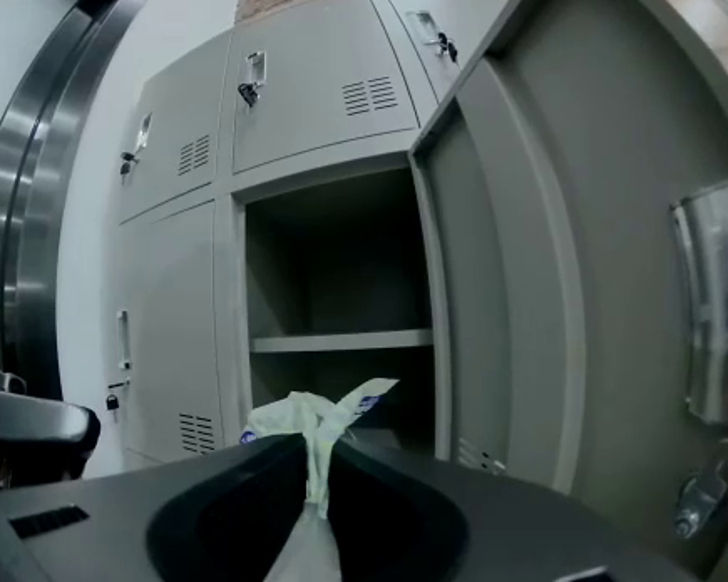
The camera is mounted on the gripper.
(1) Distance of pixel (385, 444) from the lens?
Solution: about 42.9 cm
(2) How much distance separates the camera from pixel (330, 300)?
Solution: about 70.3 cm
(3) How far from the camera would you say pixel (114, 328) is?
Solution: about 33.5 cm
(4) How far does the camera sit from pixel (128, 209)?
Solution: about 36.1 cm
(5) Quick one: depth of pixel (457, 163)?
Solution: about 22.6 cm
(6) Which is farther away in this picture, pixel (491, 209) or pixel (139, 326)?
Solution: pixel (139, 326)
